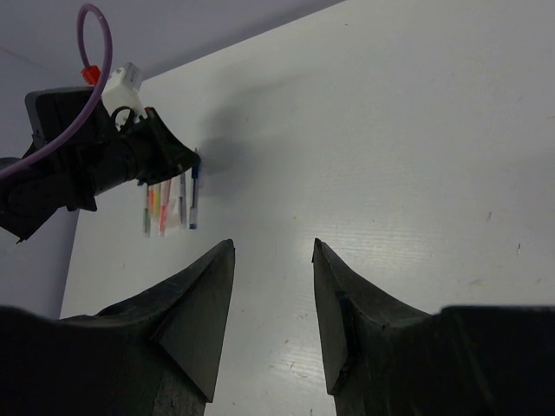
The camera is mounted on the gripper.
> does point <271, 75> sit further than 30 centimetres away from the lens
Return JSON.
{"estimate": true}
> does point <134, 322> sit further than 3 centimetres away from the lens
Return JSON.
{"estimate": true}
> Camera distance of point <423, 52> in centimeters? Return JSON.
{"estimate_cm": 38.0}
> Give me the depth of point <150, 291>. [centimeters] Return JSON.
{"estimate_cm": 8.9}
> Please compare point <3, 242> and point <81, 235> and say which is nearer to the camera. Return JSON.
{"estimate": "point <3, 242>"}
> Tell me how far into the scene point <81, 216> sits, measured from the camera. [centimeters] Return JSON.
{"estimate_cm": 76.9}
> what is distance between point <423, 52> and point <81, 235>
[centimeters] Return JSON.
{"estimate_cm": 75.2}
